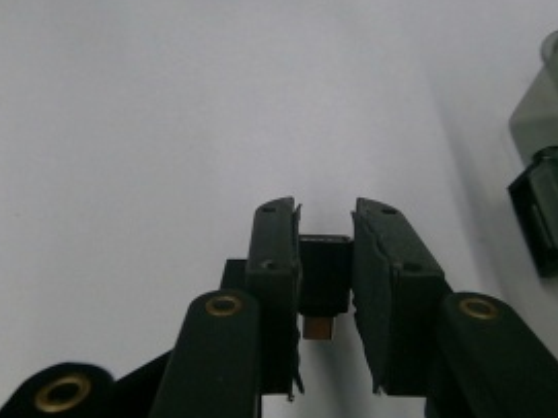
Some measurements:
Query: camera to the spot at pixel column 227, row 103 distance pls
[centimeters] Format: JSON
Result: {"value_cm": 15.4}
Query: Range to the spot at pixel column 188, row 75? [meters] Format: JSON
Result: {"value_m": 0.160}
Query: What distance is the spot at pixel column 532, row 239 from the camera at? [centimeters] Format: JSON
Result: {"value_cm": 12.0}
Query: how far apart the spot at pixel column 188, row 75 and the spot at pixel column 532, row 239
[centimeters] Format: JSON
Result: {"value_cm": 12.2}
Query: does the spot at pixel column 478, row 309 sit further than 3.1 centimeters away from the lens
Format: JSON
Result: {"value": true}
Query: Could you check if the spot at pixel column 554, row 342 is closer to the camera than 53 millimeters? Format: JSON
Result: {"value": false}
